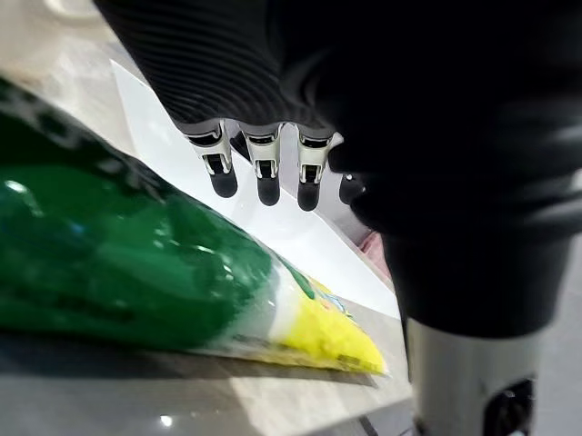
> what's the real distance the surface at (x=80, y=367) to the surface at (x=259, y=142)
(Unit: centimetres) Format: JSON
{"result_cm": 12.9}
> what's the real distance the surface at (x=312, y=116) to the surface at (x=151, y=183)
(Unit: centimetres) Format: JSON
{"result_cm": 4.2}
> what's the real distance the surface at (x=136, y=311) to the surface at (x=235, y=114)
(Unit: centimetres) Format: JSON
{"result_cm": 5.5}
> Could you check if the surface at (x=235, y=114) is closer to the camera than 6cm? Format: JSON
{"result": false}
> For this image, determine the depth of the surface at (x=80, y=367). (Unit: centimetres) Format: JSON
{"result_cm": 4.5}
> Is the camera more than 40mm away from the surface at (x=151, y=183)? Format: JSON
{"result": true}
